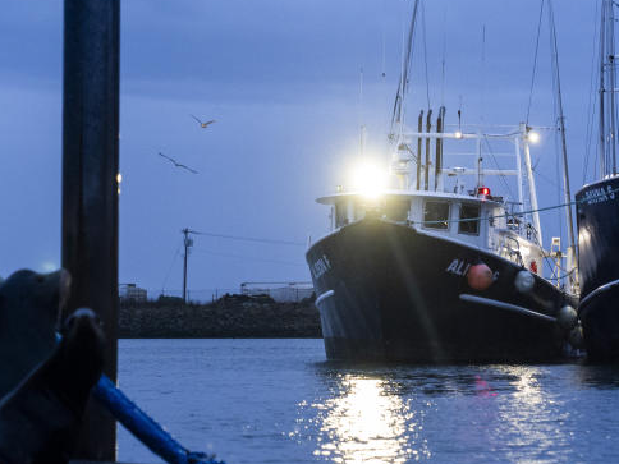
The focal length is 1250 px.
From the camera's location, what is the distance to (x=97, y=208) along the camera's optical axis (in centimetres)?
825

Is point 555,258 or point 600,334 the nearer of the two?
point 600,334

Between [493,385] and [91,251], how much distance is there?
67.3 feet

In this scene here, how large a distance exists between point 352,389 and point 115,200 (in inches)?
762

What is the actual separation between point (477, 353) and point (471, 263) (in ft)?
11.6

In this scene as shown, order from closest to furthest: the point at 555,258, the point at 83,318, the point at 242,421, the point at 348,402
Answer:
the point at 83,318
the point at 242,421
the point at 348,402
the point at 555,258

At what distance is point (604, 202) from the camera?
3513cm

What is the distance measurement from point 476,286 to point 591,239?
12.6 ft

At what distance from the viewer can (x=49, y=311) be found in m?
7.11

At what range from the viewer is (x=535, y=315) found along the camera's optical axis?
37.8 metres

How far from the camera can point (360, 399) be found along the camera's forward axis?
24026 mm

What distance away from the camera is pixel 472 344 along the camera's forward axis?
36.7 meters

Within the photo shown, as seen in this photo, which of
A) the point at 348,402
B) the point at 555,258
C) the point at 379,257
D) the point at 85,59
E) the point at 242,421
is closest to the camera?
the point at 85,59

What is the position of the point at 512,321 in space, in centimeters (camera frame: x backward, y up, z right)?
(-3683, -262, 593)

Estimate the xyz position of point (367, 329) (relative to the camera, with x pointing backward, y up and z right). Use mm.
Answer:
(-37419, -2909, 1735)

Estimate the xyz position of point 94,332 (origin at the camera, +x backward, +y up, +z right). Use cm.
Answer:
(-612, -50, -106)

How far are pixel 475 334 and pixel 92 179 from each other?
29.1 meters

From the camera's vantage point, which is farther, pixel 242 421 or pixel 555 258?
pixel 555 258

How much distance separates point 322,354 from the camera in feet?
194

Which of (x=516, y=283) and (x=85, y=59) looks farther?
(x=516, y=283)

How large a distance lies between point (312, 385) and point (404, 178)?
13.7 meters

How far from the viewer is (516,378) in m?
30.4

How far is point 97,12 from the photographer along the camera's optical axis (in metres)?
8.30
